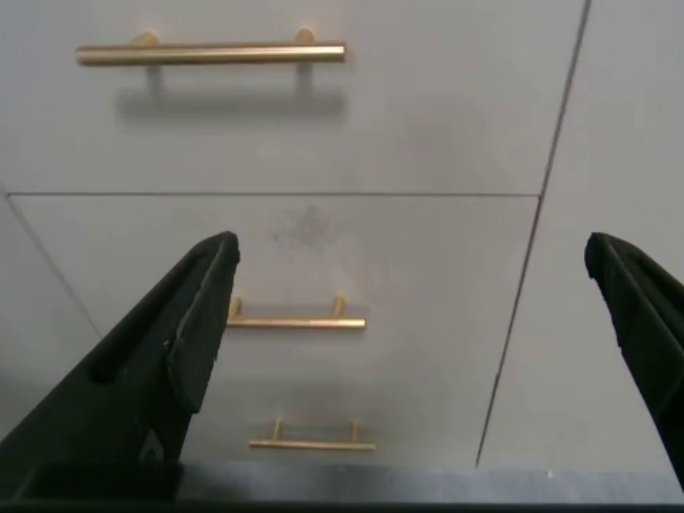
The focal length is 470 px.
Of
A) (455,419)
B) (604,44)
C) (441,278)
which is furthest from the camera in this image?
(455,419)

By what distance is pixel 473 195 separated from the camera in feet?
1.13

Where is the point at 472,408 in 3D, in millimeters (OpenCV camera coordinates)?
(158, 183, 551)

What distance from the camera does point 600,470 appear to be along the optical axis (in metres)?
0.68

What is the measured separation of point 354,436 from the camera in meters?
0.59

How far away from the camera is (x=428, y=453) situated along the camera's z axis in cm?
64.6

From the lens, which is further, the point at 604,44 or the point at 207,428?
the point at 207,428

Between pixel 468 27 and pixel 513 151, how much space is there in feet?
0.30

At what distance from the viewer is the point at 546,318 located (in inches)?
17.11

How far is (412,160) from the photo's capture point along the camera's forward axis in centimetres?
32.7

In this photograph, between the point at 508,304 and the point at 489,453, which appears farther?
the point at 489,453

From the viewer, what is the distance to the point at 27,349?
0.51 m

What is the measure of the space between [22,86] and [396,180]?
24.9 centimetres

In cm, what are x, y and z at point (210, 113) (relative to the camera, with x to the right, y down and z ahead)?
(-8.5, -9.4, 31.3)

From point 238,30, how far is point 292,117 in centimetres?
6.0

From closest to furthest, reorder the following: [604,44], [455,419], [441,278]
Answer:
[604,44] → [441,278] → [455,419]

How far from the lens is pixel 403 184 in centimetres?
34.0

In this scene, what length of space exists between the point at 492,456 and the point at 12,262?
61.7 centimetres

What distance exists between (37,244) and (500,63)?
385mm

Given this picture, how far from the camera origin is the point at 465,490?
0.70 m

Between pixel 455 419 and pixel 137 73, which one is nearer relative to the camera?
pixel 137 73

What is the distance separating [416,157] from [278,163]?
98 mm

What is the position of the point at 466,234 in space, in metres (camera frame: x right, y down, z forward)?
(0.101, -0.018, 0.370)
